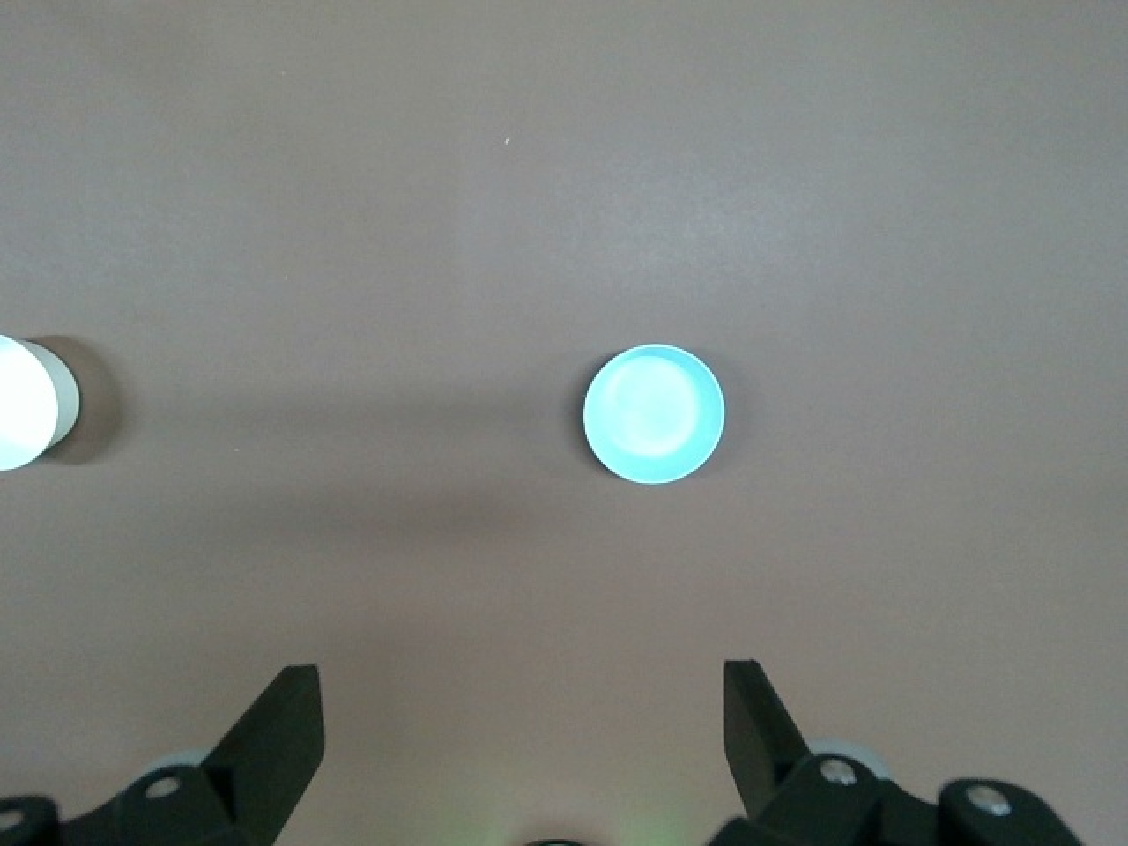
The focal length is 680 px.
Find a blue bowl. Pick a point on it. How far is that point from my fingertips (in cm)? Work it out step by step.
Where the fingertips would meet: pixel (523, 674), depth ≈ 16.4 cm
Blue bowl: pixel (653, 416), depth ≈ 61.3 cm
Ahead = object depth - fingertip depth = 61.3 - 16.4 = 44.9 cm
Right of the fingertips ≈ 8.7 cm
Down from the fingertips ≈ -6.8 cm
Straight-line distance = √(ahead² + right² + down²) = √(44.9² + 8.7² + (-6.8)²) = 46.2 cm
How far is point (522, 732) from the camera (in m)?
0.680
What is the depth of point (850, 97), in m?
0.570
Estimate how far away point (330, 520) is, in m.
0.641
